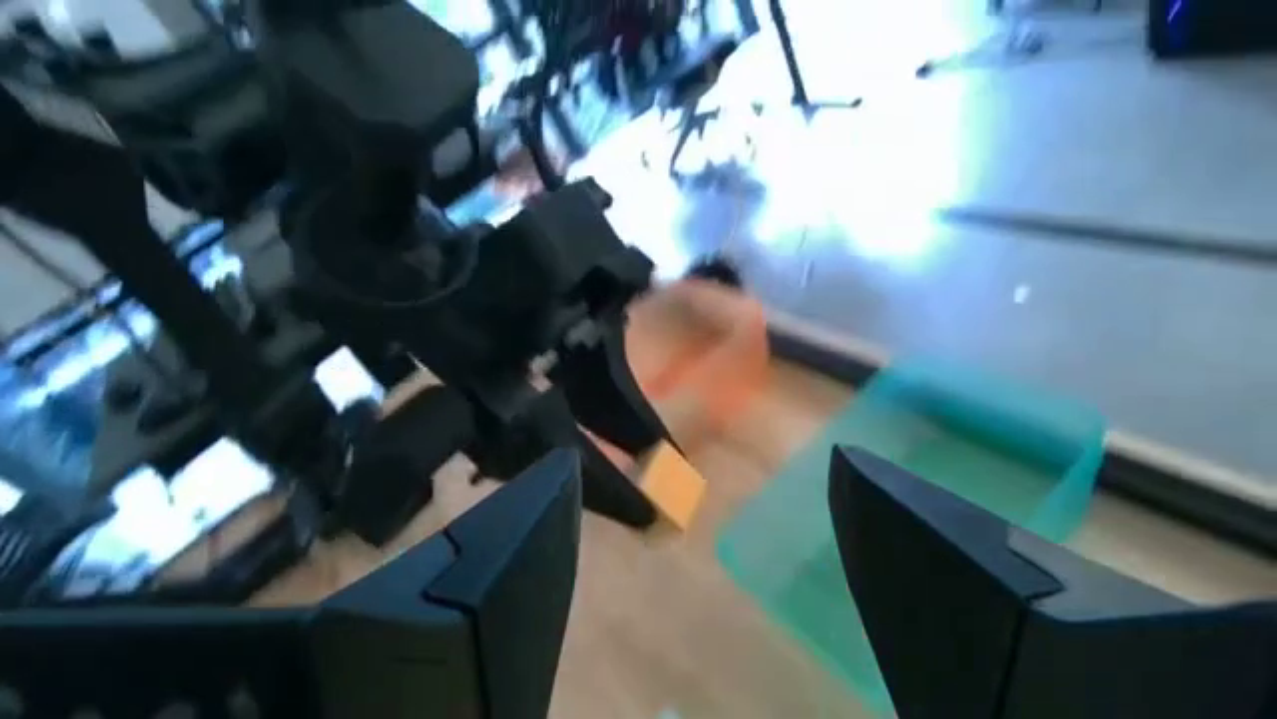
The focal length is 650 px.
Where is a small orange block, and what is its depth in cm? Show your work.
Pixel: (667, 478)
Endpoints: (644, 455), (695, 511)
Span in pixels = sqrt((695 - 644)**2 + (511 - 455)**2) = 76 px
Physical span ~ 3.5 cm
Distance from the camera = focal length * physical span / span in pixels = 650 * 3.5 / 76 = 29.9 cm
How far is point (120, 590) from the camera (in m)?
0.579
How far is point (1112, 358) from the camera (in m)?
1.551
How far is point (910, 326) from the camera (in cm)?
191.3
